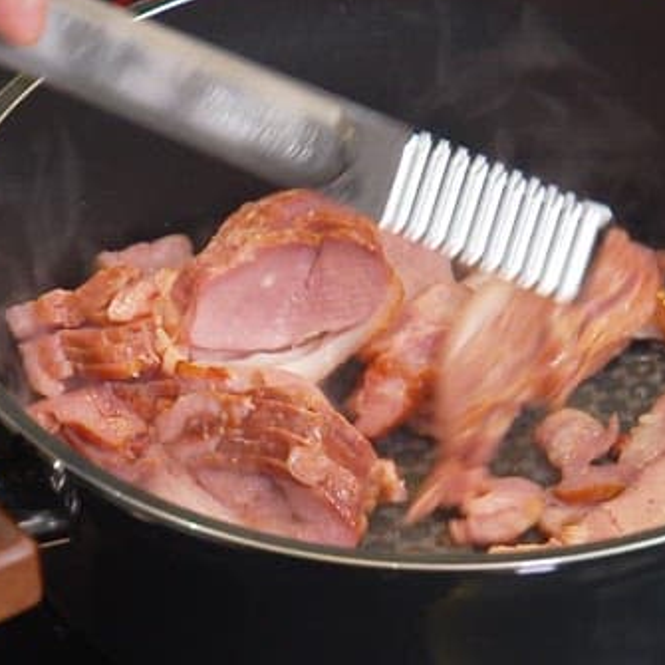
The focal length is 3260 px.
The curled bacon-like slice at pixel (x=529, y=358) is roughly 3.6 cm across.
Based on the photo, the length of the seared meat piece at pixel (x=233, y=453) is estimated at 9.2 cm.
